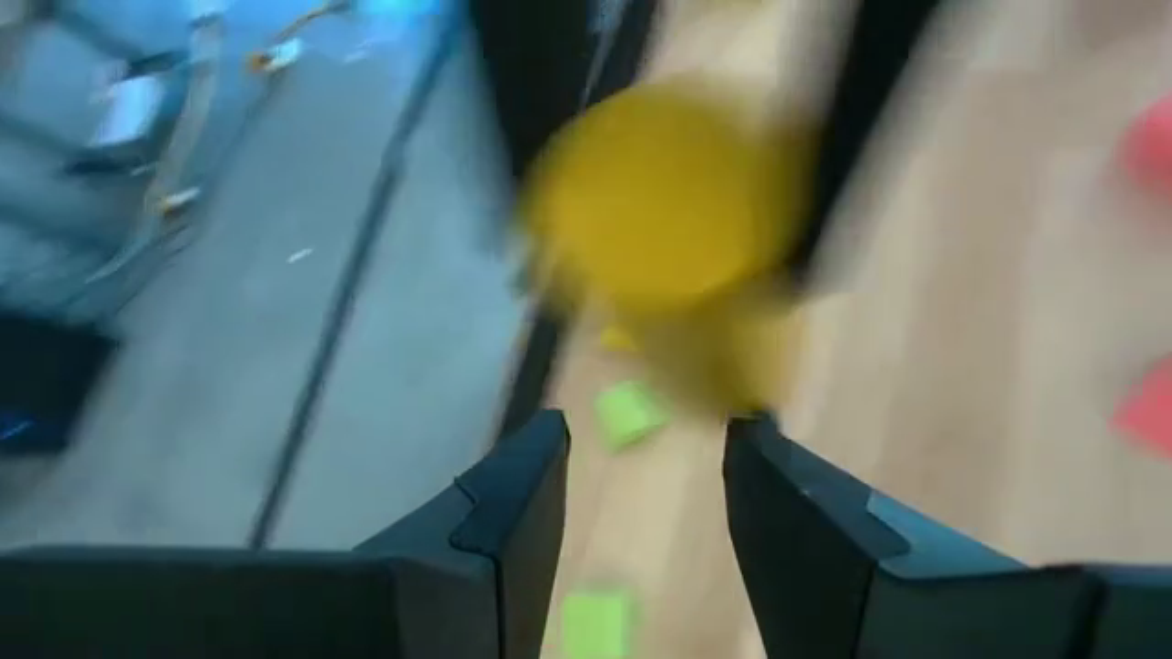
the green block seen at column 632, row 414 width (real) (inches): 1.3
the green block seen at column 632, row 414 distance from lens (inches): 13.1
